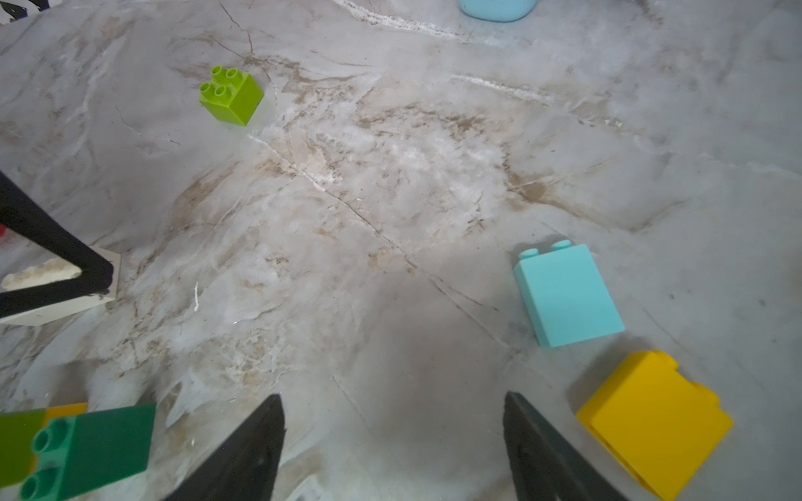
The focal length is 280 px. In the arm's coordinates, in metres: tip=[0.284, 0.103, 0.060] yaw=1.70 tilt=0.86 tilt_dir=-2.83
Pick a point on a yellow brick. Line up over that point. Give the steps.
Yellow brick: pixel (655, 422)
Spot straight below the gripper: (416, 397)
Error right in the image: about 0.094 m
Error up in the image: about -0.005 m
Image right, in the arm's axes = (cos(yaw), sin(yaw)) = (cos(1.70), sin(1.70)) = (-0.129, 0.992)
Image up, in the arm's axes = (-sin(yaw), cos(yaw)) = (-0.992, -0.129)
Move = error right * image right + error up * image up = 0.094 * (-0.129, 0.992) + (-0.005) * (-0.992, -0.129) = (-0.007, 0.094) m
New position = tip + move = (0.284, 0.103) + (-0.007, 0.094) = (0.277, 0.197) m
Length of the move = sqrt((-0.007)^2 + 0.094^2) = 0.094 m
Lined up to begin with (within 0.02 m)? 0.094 >= 0.02, so no
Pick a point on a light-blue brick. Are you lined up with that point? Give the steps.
Light-blue brick: pixel (566, 295)
Spot straight below the gripper: (416, 397)
Error right in the image: about 0.072 m
Error up in the image: about 0.041 m
Image right, in the arm's axes = (cos(yaw), sin(yaw)) = (cos(1.70), sin(1.70)) = (-0.129, 0.992)
Image up, in the arm's axes = (-sin(yaw), cos(yaw)) = (-0.992, -0.129)
Move = error right * image right + error up * image up = 0.072 * (-0.129, 0.992) + 0.041 * (-0.992, -0.129) = (-0.050, 0.066) m
New position = tip + move = (0.284, 0.103) + (-0.050, 0.066) = (0.234, 0.169) m
Length of the move = sqrt((-0.050)^2 + 0.066^2) = 0.083 m
Lined up (within 0.02 m)? 0.083 >= 0.02, so no
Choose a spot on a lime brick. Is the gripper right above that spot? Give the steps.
Lime brick: pixel (232, 92)
Spot straight below the gripper: (416, 397)
Error right in the image: about -0.131 m
Error up in the image: about 0.189 m
Image right, in the arm's axes = (cos(yaw), sin(yaw)) = (cos(1.70), sin(1.70)) = (-0.129, 0.992)
Image up, in the arm's axes = (-sin(yaw), cos(yaw)) = (-0.992, -0.129)
Move = error right * image right + error up * image up = -0.131 * (-0.129, 0.992) + 0.189 * (-0.992, -0.129) = (-0.171, -0.154) m
New position = tip + move = (0.284, 0.103) + (-0.171, -0.154) = (0.113, -0.051) m
Length of the move = sqrt((-0.171)^2 + (-0.154)^2) = 0.230 m
Lined up (within 0.02 m)? 0.230 >= 0.02, so no
